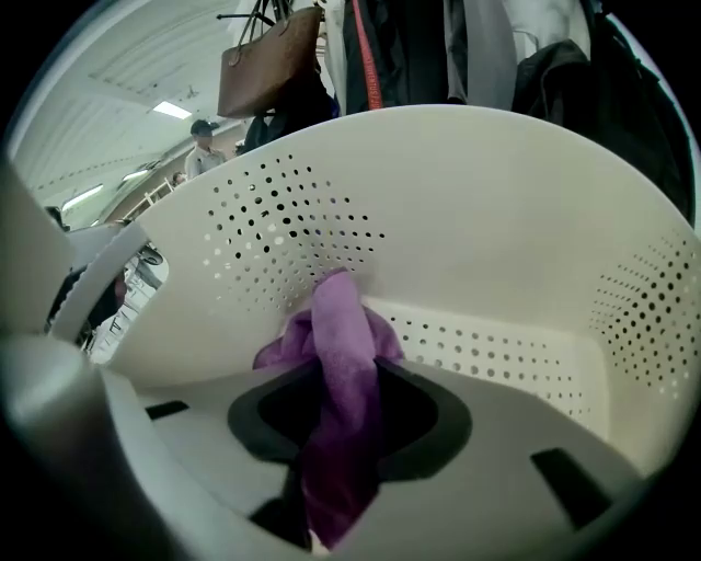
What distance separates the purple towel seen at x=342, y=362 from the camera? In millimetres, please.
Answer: 92 millimeters
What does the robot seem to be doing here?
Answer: It seems to be moving a piece of cloth into or out of a laundry basket.
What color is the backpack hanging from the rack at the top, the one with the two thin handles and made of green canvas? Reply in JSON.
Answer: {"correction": "The item with two thin handles is not a green canvas backpack; it is a brown handbag.", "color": "brown"}
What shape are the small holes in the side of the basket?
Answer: The holes are round.
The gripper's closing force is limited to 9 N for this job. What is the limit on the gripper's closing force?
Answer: The closing force is limited to 9 N.
